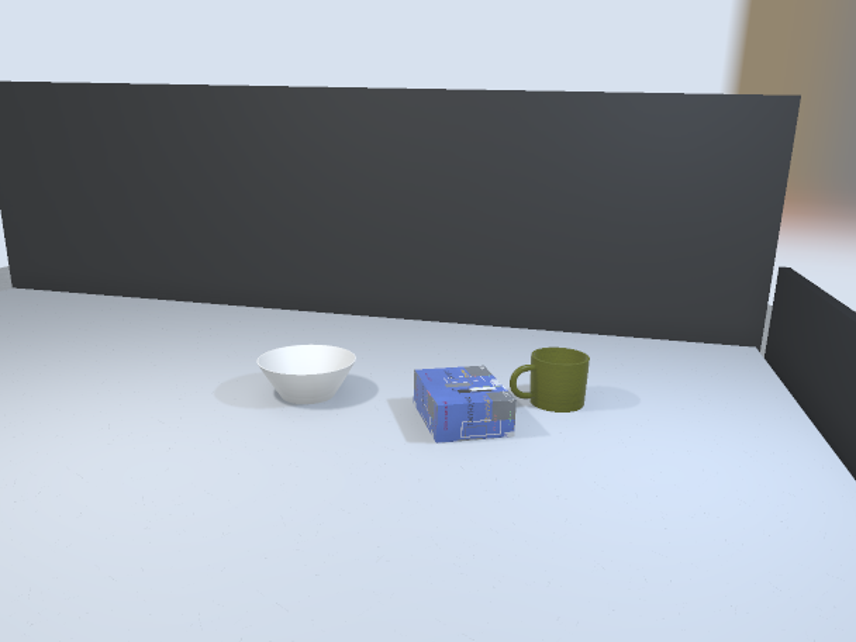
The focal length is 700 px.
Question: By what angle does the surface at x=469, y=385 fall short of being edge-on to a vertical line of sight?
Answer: 90 degrees.

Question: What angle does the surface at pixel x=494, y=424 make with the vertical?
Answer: 0 degrees.

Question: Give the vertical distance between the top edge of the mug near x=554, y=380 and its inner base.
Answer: 7 cm.

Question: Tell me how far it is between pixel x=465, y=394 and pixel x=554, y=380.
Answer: 15 cm.

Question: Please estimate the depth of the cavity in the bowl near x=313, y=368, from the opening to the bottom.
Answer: 5 cm.

